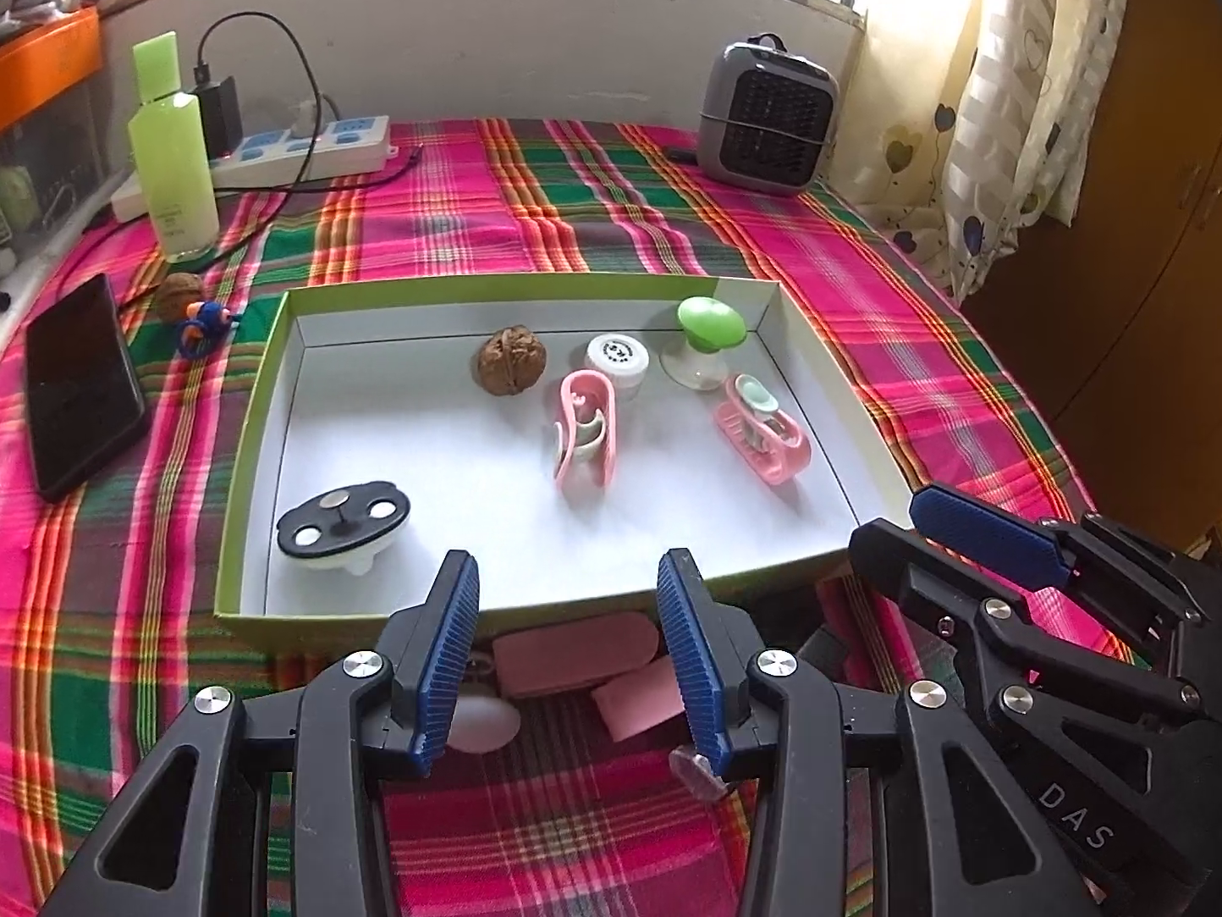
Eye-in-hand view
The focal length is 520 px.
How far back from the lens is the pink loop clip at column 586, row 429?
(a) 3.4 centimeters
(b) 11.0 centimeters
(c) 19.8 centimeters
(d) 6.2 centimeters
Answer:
(c) 19.8 centimeters
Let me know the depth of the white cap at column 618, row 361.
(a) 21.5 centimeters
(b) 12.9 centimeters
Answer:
(a) 21.5 centimeters
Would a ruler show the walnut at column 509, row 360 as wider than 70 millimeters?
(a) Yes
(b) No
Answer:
(b) No
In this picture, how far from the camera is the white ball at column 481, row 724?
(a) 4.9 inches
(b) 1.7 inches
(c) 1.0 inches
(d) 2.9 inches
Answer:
(a) 4.9 inches
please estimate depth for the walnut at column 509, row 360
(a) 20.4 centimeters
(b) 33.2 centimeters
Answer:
(a) 20.4 centimeters
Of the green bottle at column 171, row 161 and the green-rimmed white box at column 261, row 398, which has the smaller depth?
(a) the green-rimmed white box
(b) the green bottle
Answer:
(a) the green-rimmed white box
